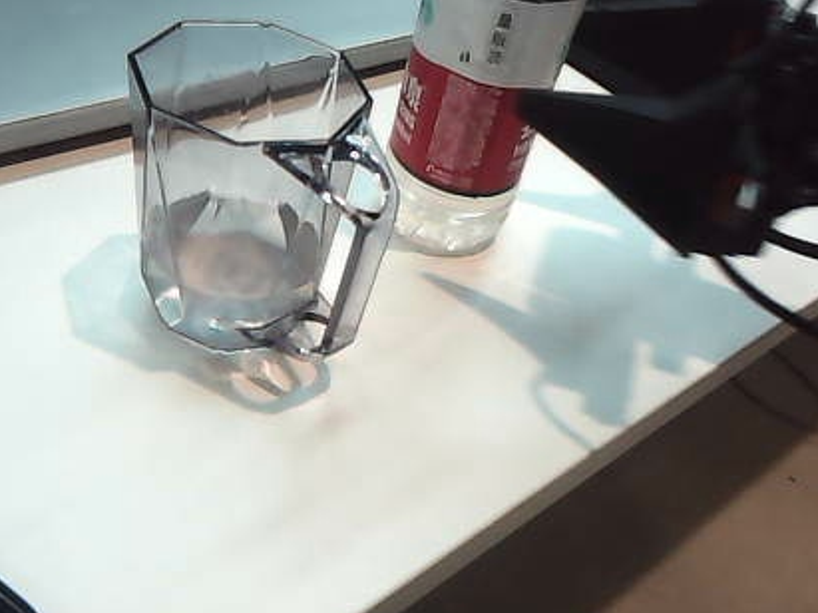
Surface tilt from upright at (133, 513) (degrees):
90 deg
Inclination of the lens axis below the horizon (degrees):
42 deg
